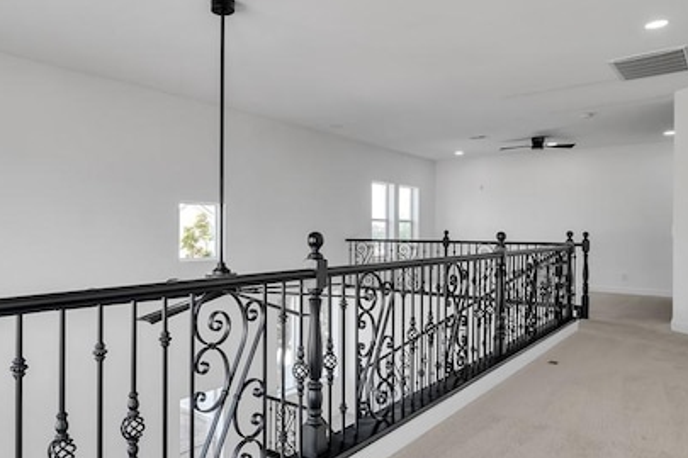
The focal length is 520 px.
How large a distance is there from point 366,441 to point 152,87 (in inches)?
178

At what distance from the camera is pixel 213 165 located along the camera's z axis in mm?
6219

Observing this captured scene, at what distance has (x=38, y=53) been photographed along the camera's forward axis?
429 cm

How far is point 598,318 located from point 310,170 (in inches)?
172

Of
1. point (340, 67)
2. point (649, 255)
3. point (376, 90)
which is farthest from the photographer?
point (649, 255)

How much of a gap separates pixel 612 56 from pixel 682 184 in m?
1.99

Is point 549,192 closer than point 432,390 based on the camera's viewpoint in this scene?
No

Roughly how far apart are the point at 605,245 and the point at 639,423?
732 centimetres

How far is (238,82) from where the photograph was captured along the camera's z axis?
5.41m

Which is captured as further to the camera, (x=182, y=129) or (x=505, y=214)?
(x=505, y=214)

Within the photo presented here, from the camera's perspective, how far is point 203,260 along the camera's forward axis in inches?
242

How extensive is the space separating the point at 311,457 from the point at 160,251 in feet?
13.0

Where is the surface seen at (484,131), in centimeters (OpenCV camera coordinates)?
(208, -147, 832)

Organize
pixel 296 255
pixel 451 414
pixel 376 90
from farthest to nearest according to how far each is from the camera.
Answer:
pixel 296 255 → pixel 376 90 → pixel 451 414

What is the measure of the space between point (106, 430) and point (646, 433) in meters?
4.62

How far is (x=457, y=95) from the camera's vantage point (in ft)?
20.5

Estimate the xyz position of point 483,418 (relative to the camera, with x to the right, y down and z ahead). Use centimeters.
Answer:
(81, 114, 320)

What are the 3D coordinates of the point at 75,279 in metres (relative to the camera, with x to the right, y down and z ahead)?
(-2.63, 0.49, 4.74)

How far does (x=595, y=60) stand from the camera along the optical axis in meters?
5.09

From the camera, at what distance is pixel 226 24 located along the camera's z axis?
12.8 feet

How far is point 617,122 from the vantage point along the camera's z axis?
790cm

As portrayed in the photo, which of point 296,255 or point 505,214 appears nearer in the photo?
point 296,255

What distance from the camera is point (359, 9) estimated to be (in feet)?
12.3
